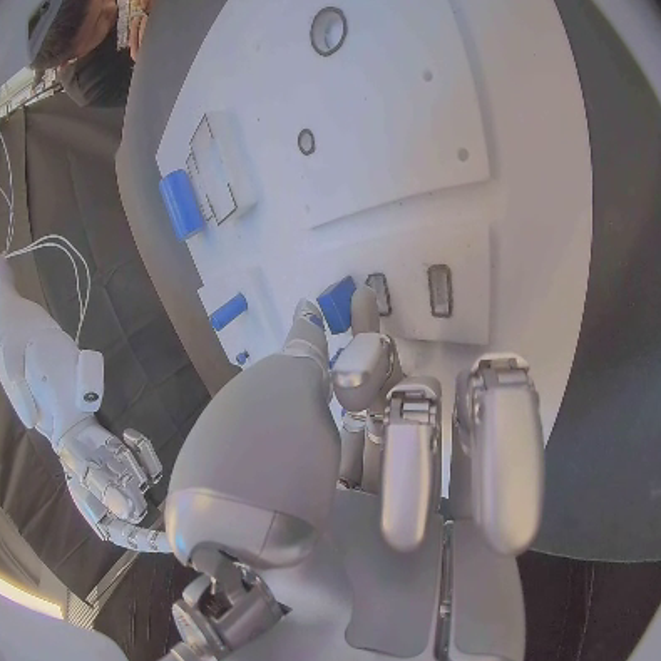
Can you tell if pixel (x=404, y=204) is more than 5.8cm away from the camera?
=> yep
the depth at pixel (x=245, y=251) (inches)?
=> Pixel (x=245, y=251) appears at a camera distance of 8.0in.
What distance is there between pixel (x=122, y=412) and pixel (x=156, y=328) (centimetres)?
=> From pixel (x=122, y=412) to pixel (x=156, y=328) it is 35.4cm.
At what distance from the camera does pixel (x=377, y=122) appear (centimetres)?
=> In camera coordinates, pixel (x=377, y=122) has a depth of 9.2cm.
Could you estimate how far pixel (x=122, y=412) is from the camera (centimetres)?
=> From where the picture was taken, pixel (x=122, y=412) is about 74.1cm away.
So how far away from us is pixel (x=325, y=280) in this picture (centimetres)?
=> Pixel (x=325, y=280) appears at a camera distance of 16.0cm.
